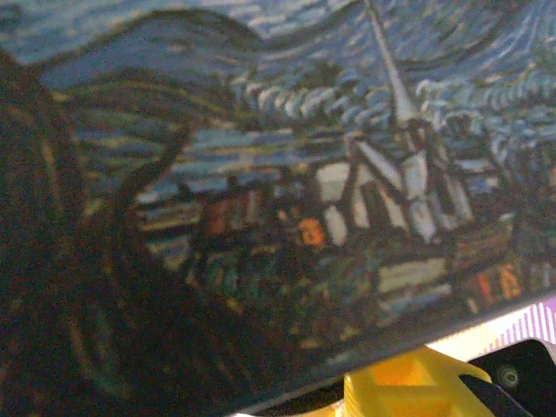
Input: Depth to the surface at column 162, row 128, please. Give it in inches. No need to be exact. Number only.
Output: 2
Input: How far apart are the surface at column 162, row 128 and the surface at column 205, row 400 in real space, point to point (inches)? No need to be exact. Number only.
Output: 2
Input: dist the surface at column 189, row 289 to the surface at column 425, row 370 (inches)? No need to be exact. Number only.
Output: 2
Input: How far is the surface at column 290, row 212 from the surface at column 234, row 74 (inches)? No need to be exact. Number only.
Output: 1
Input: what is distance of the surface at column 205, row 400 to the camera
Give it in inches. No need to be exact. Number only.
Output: 2
